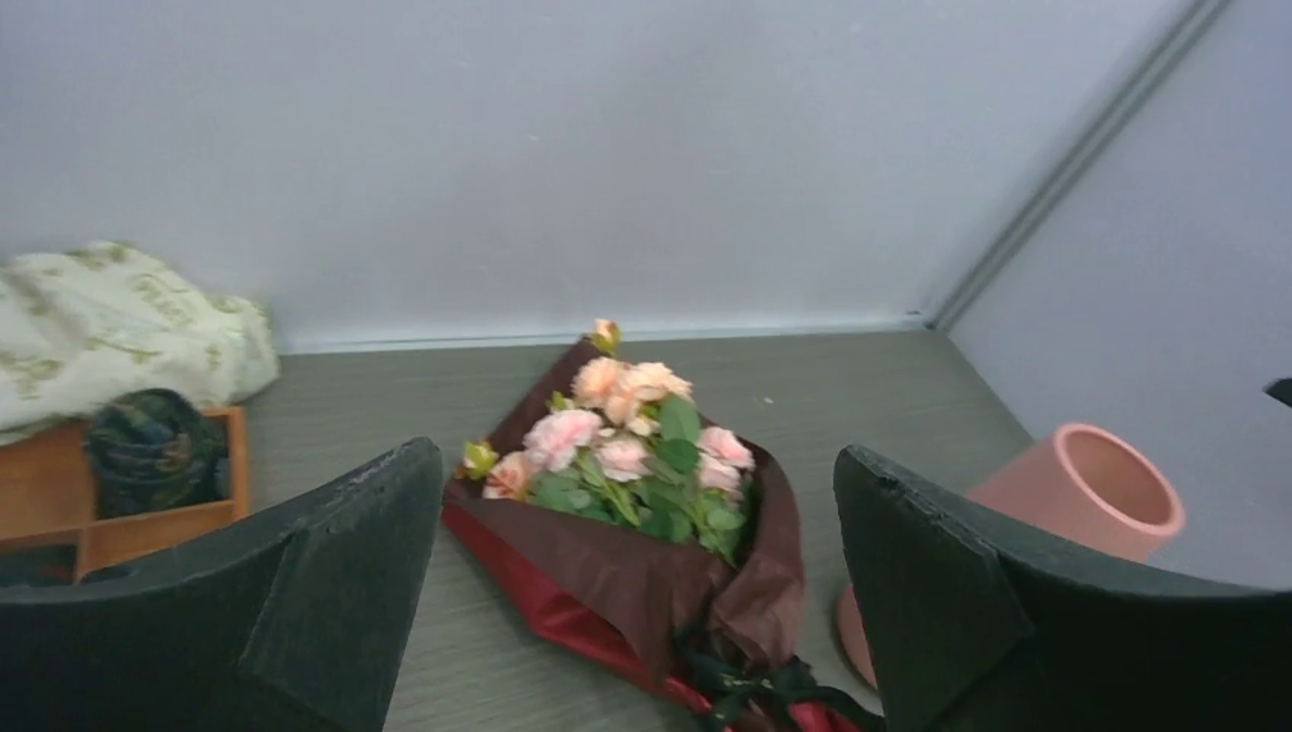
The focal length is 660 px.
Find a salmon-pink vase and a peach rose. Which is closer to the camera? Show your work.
Salmon-pink vase: at (1084, 488), depth: about 40.3 cm
Peach rose: at (562, 433), depth: about 53.1 cm
Comparison: 40.3 < 53.1
Closer: salmon-pink vase
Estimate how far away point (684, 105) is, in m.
0.60
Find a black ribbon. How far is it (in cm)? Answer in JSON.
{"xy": [733, 687], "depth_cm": 44.5}
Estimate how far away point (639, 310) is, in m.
0.78
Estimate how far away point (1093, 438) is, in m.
0.45
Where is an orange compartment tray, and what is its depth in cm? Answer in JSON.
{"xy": [46, 484], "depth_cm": 44.1}
